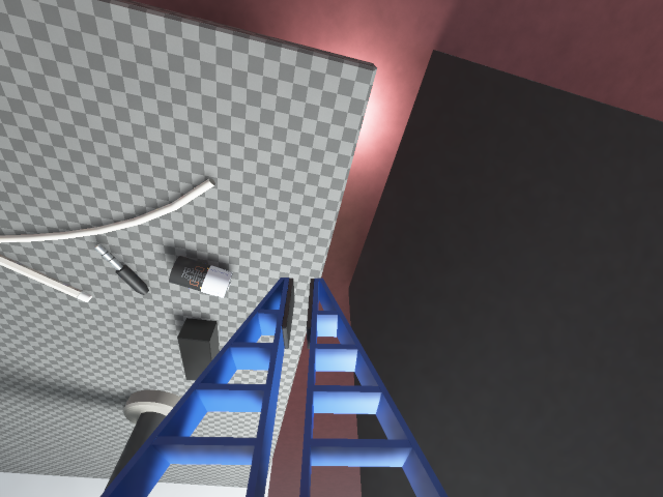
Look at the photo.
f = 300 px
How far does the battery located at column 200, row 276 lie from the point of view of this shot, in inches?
10.7 inches

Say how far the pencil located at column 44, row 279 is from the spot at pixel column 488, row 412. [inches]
20.6 inches

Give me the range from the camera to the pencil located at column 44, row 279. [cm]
29.6 centimeters

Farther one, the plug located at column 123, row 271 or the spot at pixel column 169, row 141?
The plug located at column 123, row 271

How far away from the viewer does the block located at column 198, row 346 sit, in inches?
12.9 inches

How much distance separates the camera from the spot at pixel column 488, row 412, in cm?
38.6 centimeters

